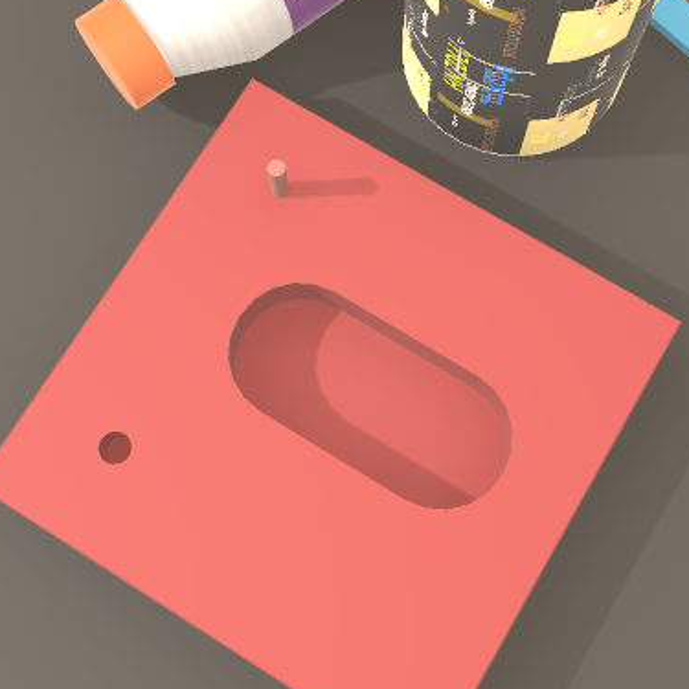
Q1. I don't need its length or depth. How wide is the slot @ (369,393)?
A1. approximately 0.04 metres

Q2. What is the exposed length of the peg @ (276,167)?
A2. approximately 0.02 metres

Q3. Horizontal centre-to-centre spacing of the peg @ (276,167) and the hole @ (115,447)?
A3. approximately 0.08 metres

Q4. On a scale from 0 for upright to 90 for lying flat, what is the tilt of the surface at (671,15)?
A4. approximately 89°

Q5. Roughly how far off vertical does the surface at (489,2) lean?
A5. approximately 0°

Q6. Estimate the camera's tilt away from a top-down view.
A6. approximately 13°

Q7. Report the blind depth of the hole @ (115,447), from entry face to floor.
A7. approximately 0.01 metres

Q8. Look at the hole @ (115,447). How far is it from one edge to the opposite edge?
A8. approximately 0.01 metres

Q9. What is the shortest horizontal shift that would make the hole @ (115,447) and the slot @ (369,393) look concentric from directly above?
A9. approximately 0.07 metres

